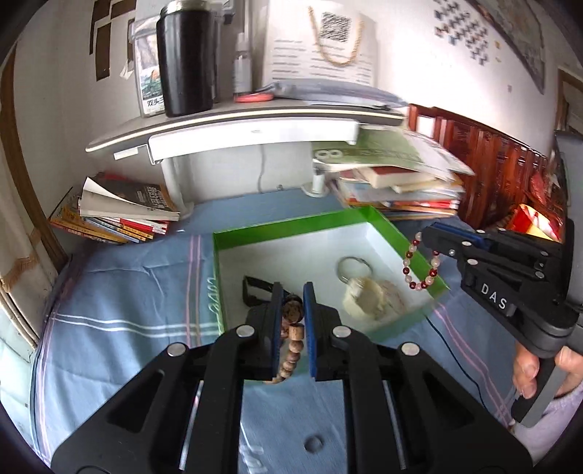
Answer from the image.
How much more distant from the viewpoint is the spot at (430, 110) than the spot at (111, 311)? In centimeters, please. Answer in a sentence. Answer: Relative to the camera, the spot at (430, 110) is deeper than the spot at (111, 311) by 29.0 cm.
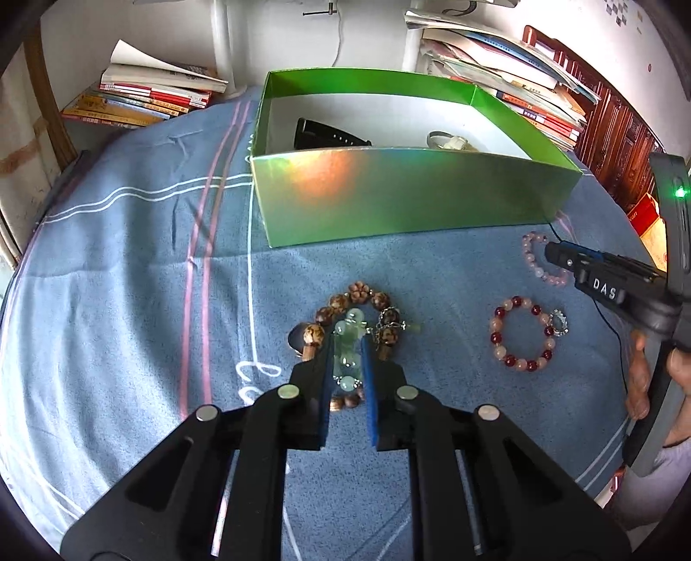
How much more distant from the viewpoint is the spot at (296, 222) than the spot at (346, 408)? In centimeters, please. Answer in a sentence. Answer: Relative to the camera, the spot at (296, 222) is deeper than the spot at (346, 408) by 3.6 cm.
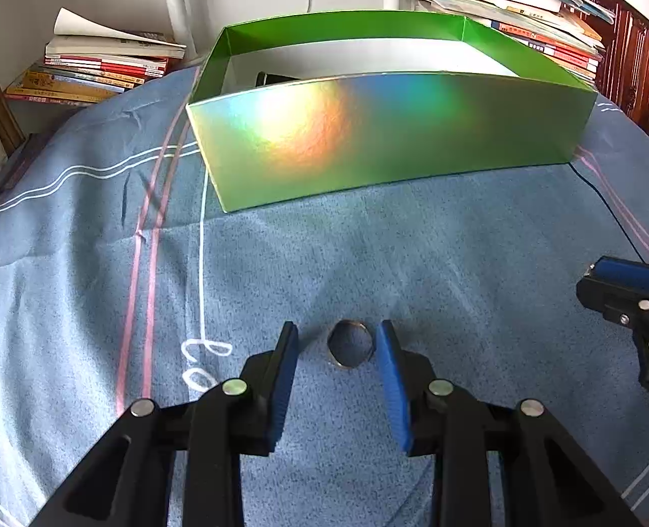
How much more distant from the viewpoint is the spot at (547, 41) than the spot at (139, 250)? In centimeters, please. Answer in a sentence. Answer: Relative to the camera, the spot at (547, 41) is deeper than the spot at (139, 250) by 9.3 cm.
